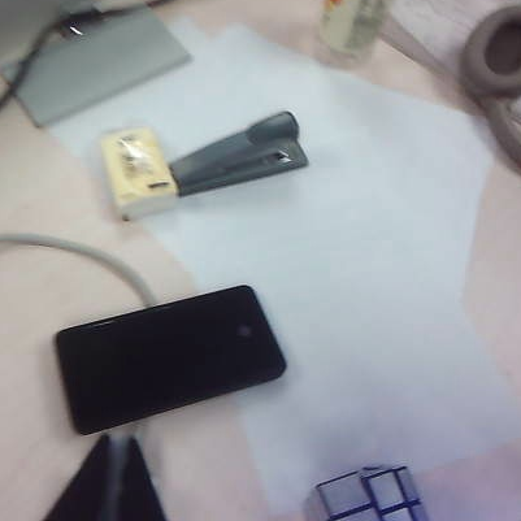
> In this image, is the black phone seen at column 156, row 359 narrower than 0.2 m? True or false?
true
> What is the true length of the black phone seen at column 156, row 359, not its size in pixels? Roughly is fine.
~0.17 m
